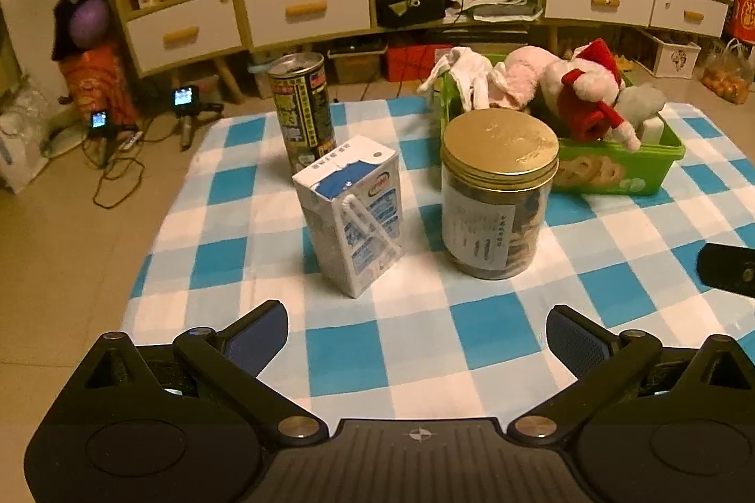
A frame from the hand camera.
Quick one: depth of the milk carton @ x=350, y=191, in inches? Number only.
9.7
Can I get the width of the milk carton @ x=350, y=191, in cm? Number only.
7.0
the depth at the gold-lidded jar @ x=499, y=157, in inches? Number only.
10.0
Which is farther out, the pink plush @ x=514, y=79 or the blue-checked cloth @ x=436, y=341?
pink plush
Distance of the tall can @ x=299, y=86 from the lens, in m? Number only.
0.324
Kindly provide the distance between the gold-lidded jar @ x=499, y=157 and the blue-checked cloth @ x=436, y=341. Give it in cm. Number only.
13.5
